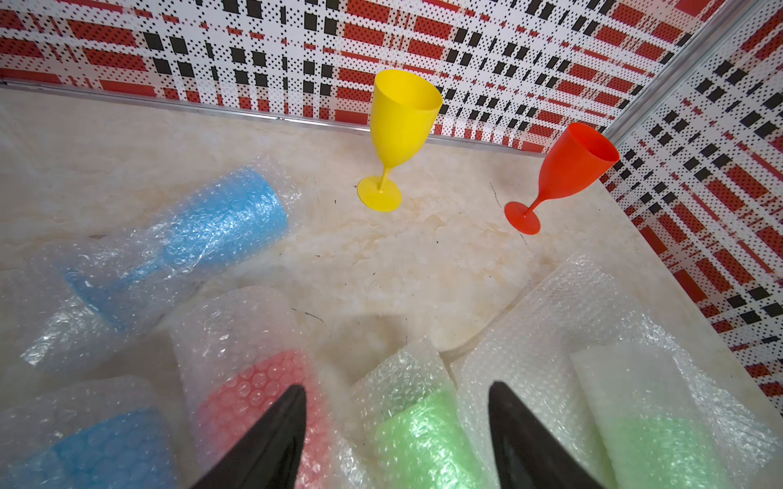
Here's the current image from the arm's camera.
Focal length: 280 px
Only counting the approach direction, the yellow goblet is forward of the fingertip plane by 28.9 cm.
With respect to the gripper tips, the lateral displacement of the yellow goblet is 1.0 cm to the right.
